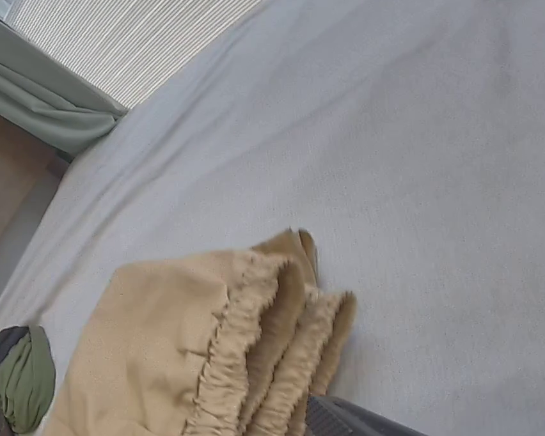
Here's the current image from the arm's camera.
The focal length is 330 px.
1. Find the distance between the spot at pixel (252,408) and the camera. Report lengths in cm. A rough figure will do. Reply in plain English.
Seen from the camera, the spot at pixel (252,408) lies at a depth of 13 cm.
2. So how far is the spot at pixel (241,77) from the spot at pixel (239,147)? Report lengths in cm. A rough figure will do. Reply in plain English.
Measured point to point, the spot at pixel (241,77) and the spot at pixel (239,147) are 21 cm apart.
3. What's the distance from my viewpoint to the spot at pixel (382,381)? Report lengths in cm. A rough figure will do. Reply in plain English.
The spot at pixel (382,381) is at a depth of 16 cm.
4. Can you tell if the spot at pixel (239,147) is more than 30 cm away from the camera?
Yes.
